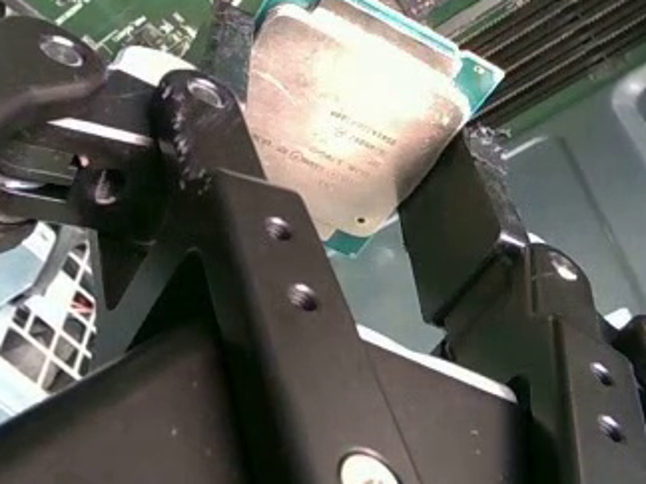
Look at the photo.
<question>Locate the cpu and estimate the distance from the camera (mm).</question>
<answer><357, 120>, 144 millimeters</answer>
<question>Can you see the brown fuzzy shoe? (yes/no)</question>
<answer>no</answer>
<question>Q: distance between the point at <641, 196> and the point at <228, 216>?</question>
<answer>201 millimeters</answer>
